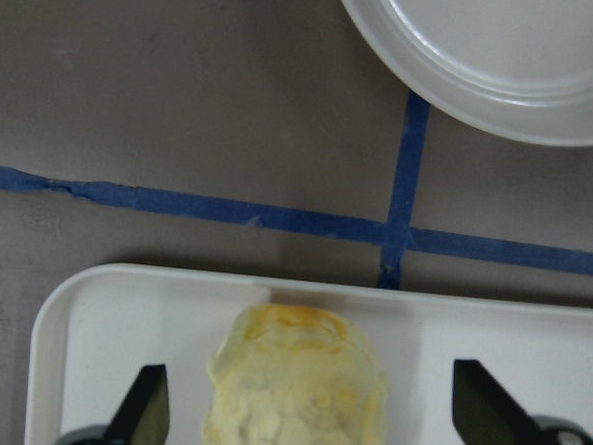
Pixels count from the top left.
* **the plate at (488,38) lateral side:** right
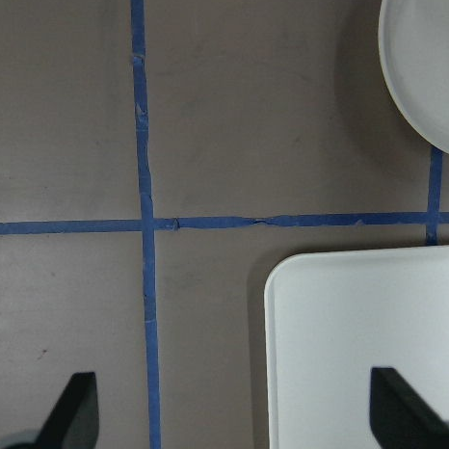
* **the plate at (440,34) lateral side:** right
